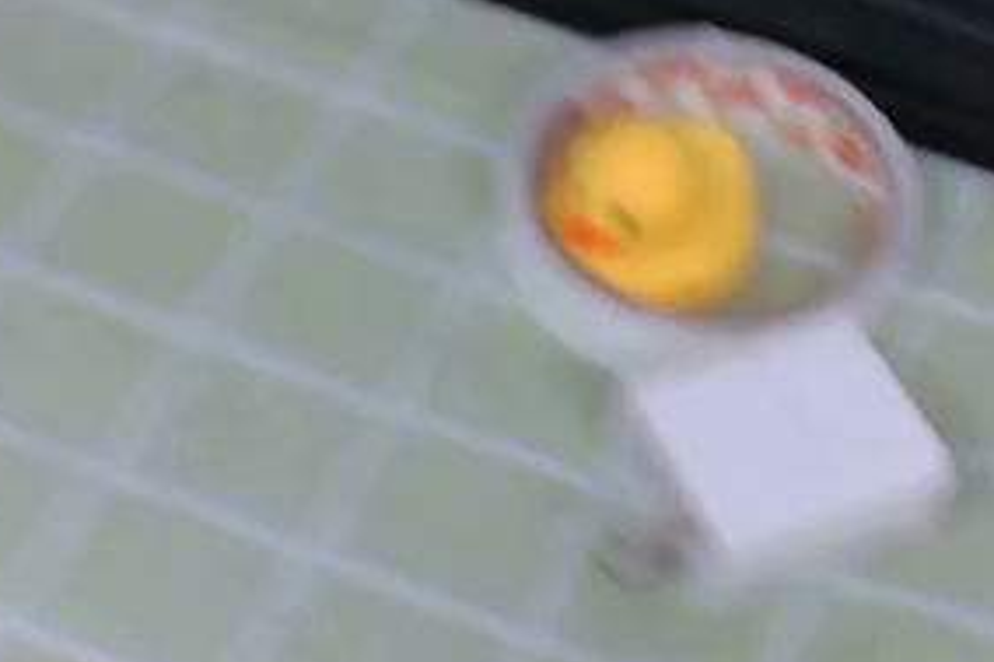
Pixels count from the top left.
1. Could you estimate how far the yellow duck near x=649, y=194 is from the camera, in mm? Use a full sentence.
The yellow duck near x=649, y=194 lies at roughly 445 mm from the camera.
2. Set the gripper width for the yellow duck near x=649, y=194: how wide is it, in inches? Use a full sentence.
The estimated width of the yellow duck near x=649, y=194 is 1.9 in.
